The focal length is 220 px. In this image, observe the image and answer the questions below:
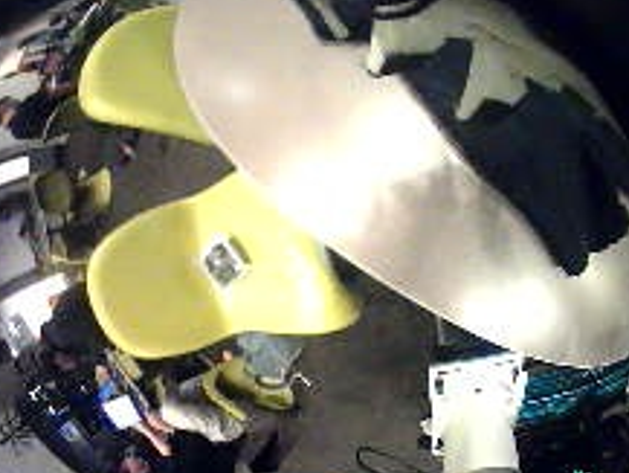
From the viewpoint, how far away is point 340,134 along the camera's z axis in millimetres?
190

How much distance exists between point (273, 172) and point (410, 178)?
0.12m

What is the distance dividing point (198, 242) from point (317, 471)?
7.494 feet

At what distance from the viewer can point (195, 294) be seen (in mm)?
648

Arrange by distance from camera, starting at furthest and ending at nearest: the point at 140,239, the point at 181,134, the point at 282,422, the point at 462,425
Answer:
the point at 282,422 > the point at 140,239 > the point at 181,134 > the point at 462,425

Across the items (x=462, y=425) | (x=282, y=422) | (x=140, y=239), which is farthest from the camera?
(x=282, y=422)

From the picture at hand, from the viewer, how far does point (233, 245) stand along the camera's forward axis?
648mm

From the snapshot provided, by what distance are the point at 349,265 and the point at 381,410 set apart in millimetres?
920

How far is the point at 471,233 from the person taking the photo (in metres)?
0.16

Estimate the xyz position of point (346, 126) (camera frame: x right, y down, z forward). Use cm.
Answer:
(2.8, -9.5, 18.8)

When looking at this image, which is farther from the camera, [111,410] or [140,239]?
[111,410]

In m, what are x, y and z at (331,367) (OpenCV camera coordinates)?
(0.121, 0.741, 1.102)

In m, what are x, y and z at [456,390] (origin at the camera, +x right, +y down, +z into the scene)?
(0.188, 0.170, 0.199)

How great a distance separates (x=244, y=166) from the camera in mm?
229

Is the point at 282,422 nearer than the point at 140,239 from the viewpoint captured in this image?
No

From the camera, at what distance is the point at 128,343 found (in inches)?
16.29

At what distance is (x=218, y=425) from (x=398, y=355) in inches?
38.79

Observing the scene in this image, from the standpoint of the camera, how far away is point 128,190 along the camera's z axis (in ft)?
5.33

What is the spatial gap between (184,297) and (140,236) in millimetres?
238

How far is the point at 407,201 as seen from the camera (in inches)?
6.93

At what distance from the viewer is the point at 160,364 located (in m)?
1.37

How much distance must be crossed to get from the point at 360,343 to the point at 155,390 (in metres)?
1.94

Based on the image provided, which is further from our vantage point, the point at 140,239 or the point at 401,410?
the point at 401,410
